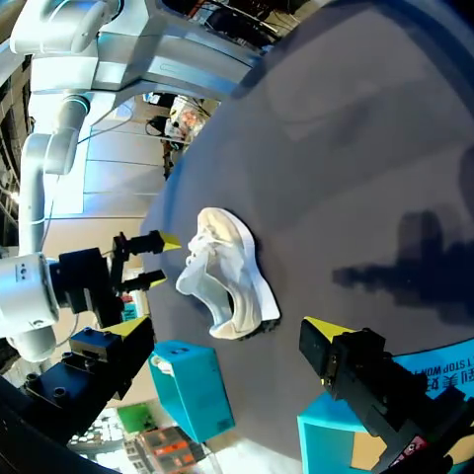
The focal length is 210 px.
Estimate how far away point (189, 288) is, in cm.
36.7
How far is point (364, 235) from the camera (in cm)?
23.7
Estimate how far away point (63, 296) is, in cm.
19.6
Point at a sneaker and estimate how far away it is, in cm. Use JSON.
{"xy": [221, 274], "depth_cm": 34.8}
